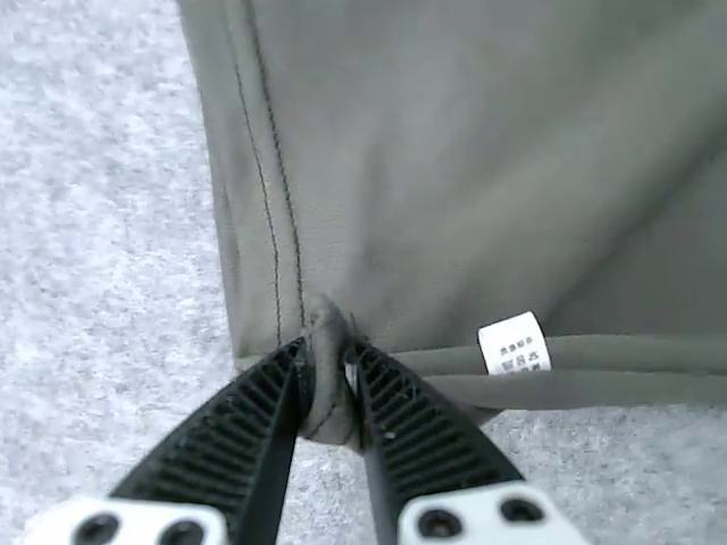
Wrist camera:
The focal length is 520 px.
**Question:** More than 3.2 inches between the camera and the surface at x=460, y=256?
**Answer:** Yes

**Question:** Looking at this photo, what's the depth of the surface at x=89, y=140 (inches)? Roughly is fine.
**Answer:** 6

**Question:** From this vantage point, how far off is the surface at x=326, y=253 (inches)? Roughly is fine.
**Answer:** 6

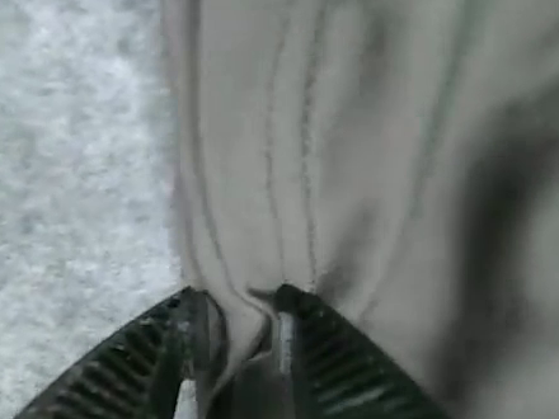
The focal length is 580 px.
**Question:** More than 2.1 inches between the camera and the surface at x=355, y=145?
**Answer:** Yes

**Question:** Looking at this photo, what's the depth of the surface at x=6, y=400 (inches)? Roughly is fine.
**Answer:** 5

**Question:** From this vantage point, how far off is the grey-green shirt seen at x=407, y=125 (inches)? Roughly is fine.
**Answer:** 4

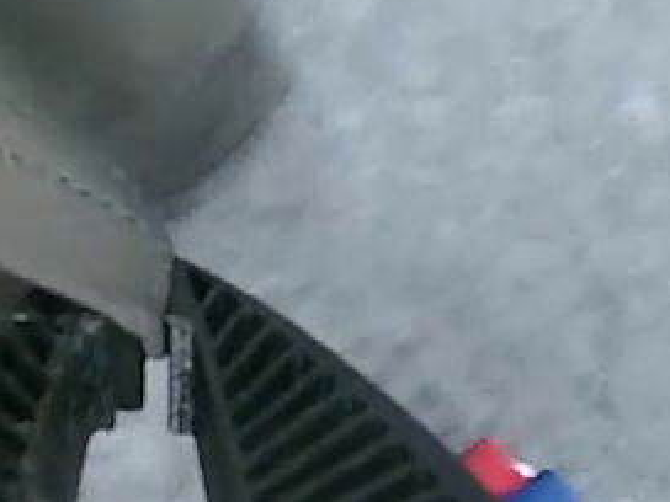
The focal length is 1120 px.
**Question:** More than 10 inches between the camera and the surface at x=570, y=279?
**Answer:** Yes

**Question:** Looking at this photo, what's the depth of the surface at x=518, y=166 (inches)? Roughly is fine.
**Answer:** 13

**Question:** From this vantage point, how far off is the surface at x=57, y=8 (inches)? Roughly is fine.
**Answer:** 10

